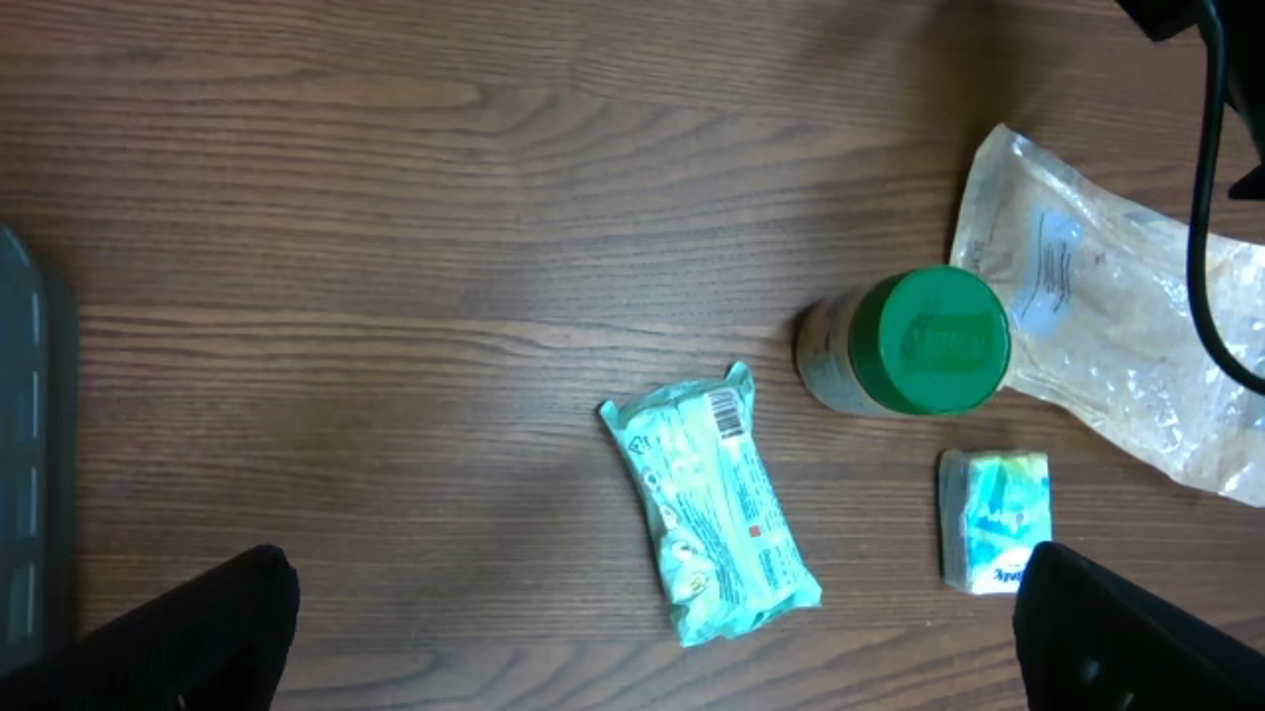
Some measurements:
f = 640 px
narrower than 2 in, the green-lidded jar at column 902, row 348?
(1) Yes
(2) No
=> (2)
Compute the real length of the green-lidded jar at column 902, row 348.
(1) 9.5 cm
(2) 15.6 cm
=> (1)
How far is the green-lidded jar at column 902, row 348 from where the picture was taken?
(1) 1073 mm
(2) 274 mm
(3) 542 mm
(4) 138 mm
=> (2)
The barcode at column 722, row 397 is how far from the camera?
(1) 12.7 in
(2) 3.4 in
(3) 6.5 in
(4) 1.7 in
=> (1)
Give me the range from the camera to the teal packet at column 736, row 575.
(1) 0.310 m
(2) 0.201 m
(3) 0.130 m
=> (1)
